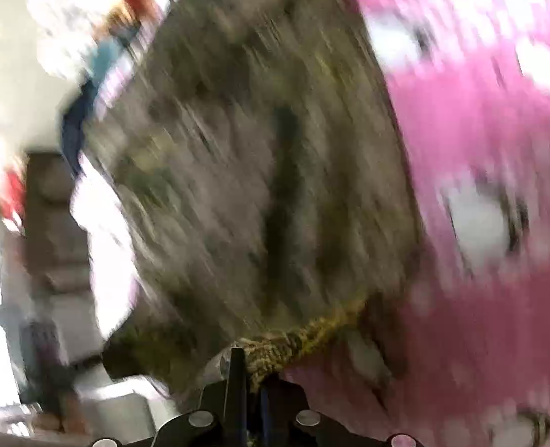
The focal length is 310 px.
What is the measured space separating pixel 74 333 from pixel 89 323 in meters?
0.169

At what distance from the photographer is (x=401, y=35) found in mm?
166

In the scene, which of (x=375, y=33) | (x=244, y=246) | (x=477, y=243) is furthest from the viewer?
(x=244, y=246)

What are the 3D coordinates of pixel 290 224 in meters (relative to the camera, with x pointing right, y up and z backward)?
(0.011, -0.001, -0.216)

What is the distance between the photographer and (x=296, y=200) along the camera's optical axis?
21.2cm

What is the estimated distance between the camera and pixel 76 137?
675 millimetres

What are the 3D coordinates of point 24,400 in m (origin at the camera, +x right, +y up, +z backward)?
(-0.339, -0.225, -0.261)

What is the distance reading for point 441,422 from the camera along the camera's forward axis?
0.140 metres

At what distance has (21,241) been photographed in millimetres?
1447

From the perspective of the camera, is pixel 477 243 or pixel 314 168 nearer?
pixel 477 243

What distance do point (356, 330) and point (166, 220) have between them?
8.54 inches

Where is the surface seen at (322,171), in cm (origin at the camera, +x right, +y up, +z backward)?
(3.1, 3.5, -19.9)

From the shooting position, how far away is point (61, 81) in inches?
47.68

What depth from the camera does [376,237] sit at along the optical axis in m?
0.181

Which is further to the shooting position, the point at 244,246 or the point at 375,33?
the point at 244,246

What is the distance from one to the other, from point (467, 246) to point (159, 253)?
0.945 ft

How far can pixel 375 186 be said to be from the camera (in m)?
0.181

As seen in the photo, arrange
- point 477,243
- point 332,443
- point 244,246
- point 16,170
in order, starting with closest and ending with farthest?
1. point 332,443
2. point 477,243
3. point 244,246
4. point 16,170

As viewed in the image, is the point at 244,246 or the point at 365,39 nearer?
the point at 365,39

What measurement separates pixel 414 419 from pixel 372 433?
3.9cm

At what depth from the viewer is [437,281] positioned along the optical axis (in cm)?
15.4

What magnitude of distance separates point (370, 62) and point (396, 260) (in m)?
0.129

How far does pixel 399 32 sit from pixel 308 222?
0.150 meters
